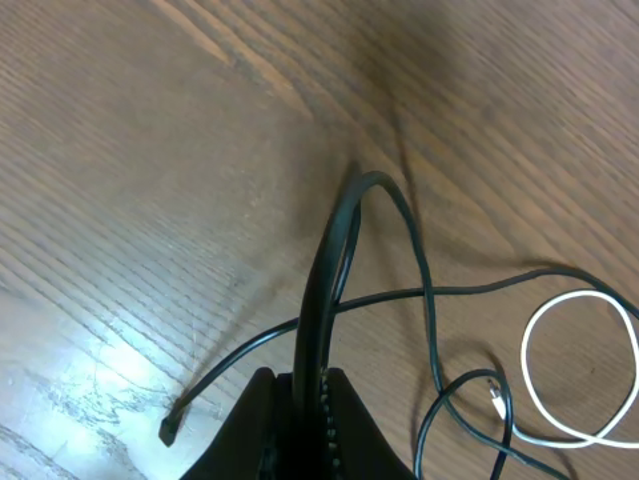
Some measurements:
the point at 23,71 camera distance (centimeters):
24.4
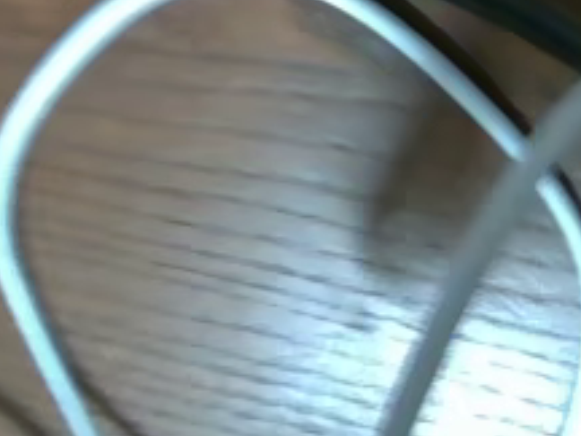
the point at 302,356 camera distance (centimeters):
13.4
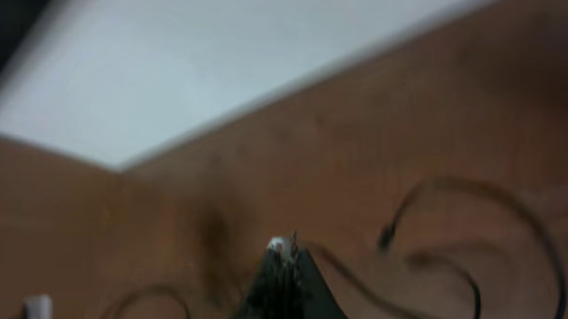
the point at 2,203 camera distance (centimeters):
80.5
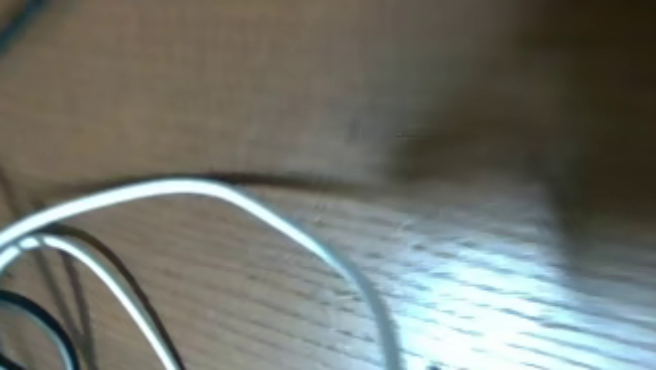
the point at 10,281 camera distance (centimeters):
20.2
